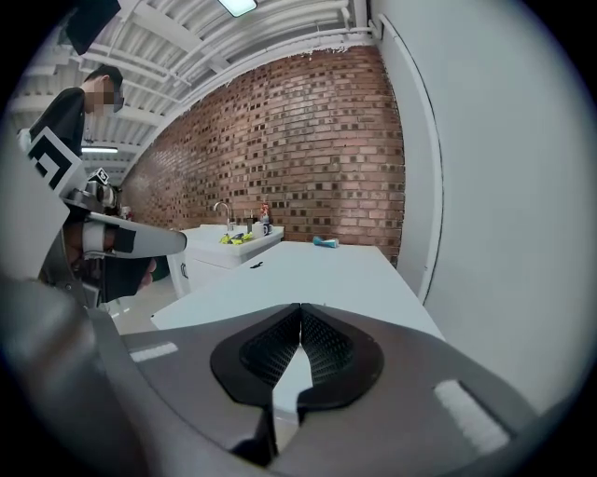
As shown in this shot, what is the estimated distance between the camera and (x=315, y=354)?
0.244ft

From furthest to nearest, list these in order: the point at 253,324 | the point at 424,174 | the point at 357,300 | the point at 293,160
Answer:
the point at 293,160, the point at 424,174, the point at 357,300, the point at 253,324

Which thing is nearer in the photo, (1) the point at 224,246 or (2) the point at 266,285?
(2) the point at 266,285

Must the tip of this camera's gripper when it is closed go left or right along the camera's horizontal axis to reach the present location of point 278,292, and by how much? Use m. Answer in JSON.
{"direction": "left", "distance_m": 0.052}

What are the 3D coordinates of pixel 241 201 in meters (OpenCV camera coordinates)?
(-0.514, -0.290, 1.154)

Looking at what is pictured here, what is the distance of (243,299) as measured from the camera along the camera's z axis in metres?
0.32

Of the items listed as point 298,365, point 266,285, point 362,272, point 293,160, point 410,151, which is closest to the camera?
point 298,365

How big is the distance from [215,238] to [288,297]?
949 millimetres

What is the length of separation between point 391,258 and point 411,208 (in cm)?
36.5

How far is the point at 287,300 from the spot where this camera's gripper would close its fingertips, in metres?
0.25

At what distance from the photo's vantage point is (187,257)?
33.04 inches

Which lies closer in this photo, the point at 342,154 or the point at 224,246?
the point at 224,246

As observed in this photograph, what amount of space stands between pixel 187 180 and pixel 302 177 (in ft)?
4.80

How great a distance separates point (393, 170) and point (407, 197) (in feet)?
0.64

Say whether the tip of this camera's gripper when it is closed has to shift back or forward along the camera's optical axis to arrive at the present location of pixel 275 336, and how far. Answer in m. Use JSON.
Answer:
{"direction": "back", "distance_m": 0.037}

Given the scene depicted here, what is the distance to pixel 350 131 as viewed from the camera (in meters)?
0.79

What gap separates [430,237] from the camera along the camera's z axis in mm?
468

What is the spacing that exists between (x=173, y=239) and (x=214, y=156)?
151.0 cm

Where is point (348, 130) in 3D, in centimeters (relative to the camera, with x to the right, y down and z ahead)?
(32.4, -70.2, 79.5)

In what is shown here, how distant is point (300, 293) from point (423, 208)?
681mm

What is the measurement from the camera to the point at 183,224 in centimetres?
151.4

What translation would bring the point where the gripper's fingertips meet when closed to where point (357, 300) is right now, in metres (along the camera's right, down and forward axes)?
(0.150, 0.110, 0.210)

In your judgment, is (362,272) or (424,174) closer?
(362,272)

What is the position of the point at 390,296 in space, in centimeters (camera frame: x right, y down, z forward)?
(23.5, 16.2, 31.3)

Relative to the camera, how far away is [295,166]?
3.130ft

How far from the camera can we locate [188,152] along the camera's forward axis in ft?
4.25

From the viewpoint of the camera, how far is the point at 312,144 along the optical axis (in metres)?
0.89
